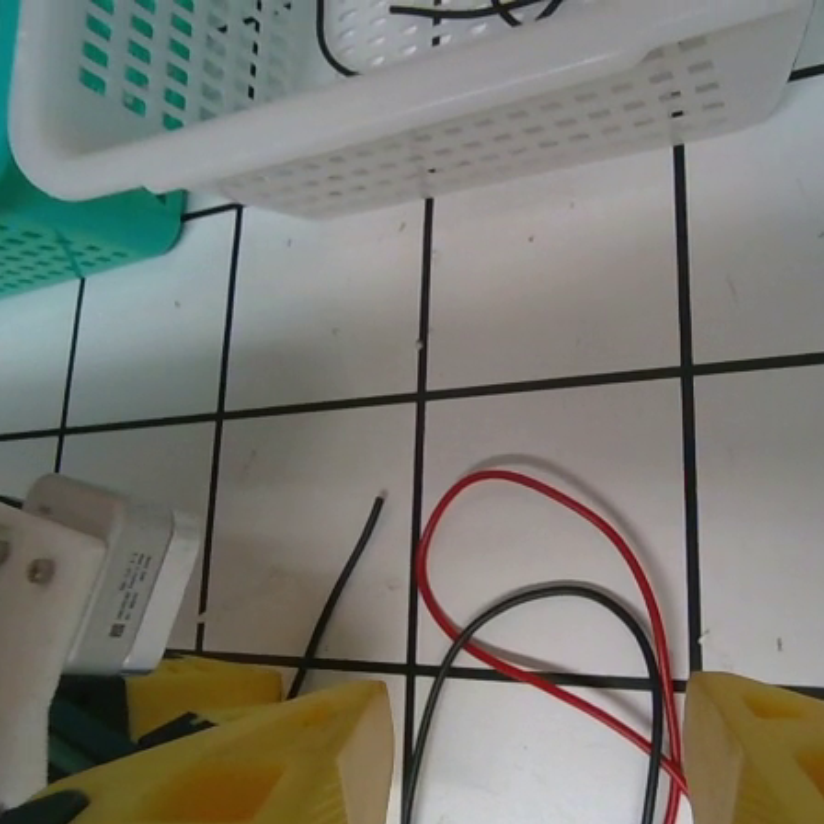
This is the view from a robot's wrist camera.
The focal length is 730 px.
Is the straight-line distance from the robot's fingertips to the white basket at 160,96 at most 500 mm?
1. No
2. Yes
Answer: 2.
In the picture, is the teal basket at 6,240 further left or further right than the white basket at 160,96?
1. right
2. left
Answer: 2.
So if the arm pushes the gripper 90 mm forward, do the fingertips end up past the teal basket at 6,240 or not?
1. No
2. Yes
Answer: 1.
In the image, to move the white basket at 160,96 to the teal basket at 6,240, is the direction down or up?
1. down
2. up
Answer: 1.
